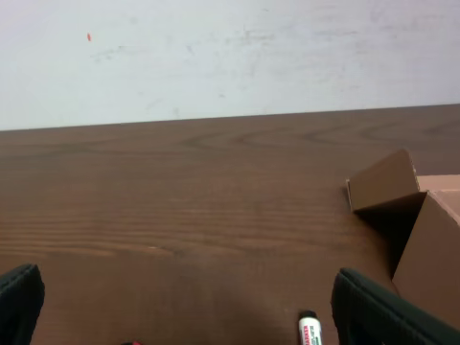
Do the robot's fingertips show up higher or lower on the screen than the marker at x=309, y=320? Higher
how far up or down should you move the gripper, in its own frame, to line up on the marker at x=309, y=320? 13.6 centimeters down
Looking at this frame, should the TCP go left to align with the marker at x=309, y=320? No
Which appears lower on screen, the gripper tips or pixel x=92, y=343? Pixel x=92, y=343
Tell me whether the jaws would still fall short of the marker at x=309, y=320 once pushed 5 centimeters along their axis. Yes
